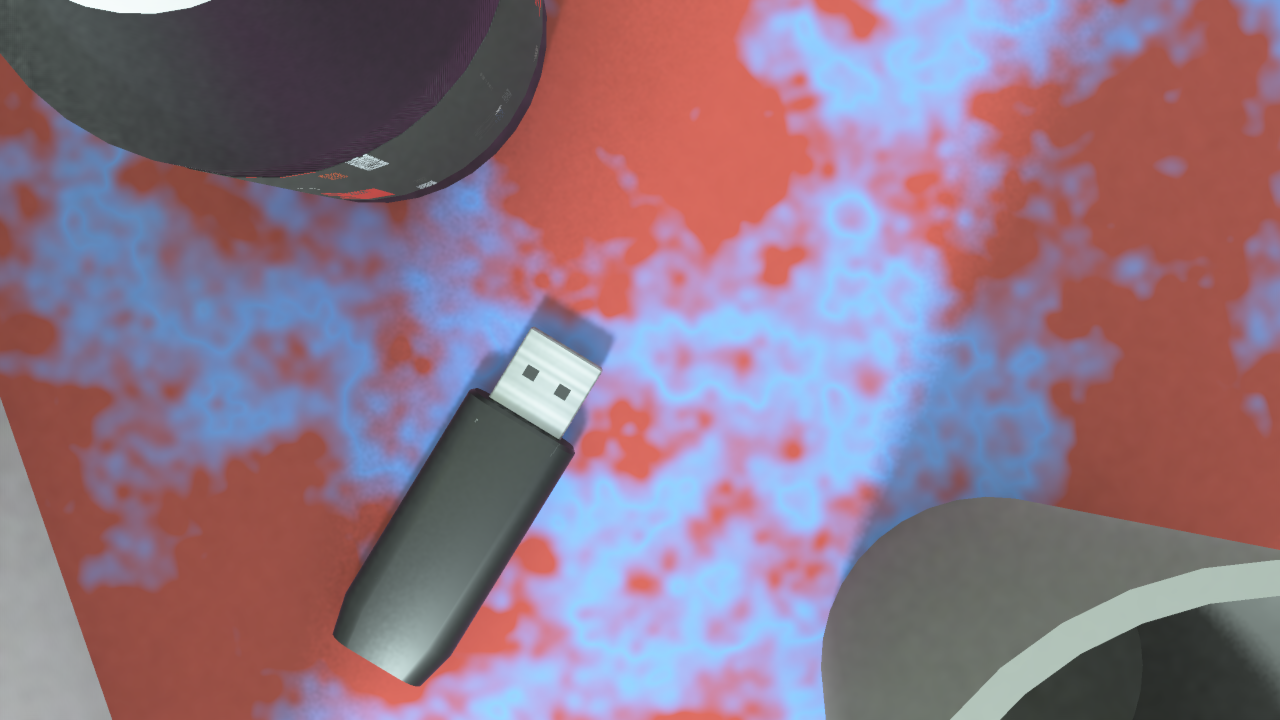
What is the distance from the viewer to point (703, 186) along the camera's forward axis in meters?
0.248

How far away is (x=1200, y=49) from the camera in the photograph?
0.247 meters

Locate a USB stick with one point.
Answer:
(466,512)

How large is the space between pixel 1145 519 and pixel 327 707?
0.410 ft

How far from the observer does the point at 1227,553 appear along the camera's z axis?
14.7cm

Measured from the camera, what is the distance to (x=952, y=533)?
215mm

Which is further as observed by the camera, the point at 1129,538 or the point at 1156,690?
the point at 1156,690

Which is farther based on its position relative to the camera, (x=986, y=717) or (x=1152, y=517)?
(x=1152, y=517)

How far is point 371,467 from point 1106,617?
0.136 metres

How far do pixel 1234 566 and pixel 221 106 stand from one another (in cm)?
9.3

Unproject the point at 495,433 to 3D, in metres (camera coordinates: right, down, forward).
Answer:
(-0.021, 0.010, 0.240)

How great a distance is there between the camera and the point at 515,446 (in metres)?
0.240

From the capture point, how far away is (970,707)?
0.139 meters

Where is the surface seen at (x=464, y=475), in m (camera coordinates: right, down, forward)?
(-0.025, 0.016, 0.240)

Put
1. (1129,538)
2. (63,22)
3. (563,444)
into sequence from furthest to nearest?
(563,444)
(1129,538)
(63,22)

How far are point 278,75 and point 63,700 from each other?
129mm

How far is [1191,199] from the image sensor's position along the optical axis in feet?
0.816

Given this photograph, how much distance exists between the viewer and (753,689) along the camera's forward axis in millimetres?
252
